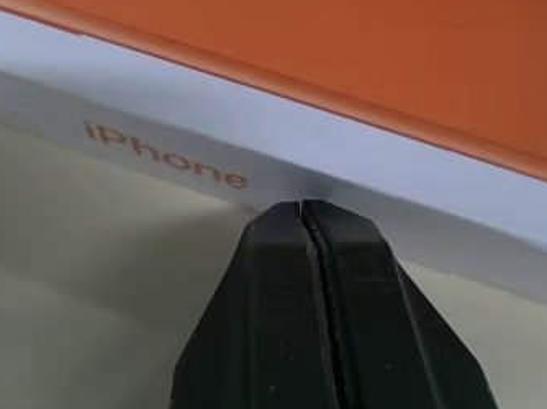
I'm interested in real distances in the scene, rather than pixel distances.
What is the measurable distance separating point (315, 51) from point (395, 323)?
42mm

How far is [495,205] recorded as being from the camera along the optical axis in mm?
87

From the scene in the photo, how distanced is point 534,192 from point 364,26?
0.033m

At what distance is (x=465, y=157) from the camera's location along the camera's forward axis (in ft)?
0.289

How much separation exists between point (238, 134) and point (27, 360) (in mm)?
46

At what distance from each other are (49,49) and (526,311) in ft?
0.270

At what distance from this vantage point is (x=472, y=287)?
0.103 metres

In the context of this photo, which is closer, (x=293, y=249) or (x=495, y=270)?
(x=293, y=249)

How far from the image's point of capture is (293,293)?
0.222ft

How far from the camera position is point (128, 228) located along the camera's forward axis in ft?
0.335

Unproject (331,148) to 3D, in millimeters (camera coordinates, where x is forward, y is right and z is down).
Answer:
(87, 8, -8)

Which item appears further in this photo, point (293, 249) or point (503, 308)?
point (503, 308)

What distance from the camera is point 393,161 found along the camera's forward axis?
87mm

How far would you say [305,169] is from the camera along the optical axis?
0.086m

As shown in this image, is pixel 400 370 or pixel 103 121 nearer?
pixel 400 370

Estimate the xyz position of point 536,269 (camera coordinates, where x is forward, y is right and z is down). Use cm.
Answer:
(9.3, 3.7, 0.9)

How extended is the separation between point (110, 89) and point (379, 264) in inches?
1.70

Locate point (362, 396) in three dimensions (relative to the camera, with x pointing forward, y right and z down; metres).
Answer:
(0.059, 0.008, 0.017)

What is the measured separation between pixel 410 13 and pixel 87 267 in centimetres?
6.2

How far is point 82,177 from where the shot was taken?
0.343ft

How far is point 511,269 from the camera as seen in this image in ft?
0.313
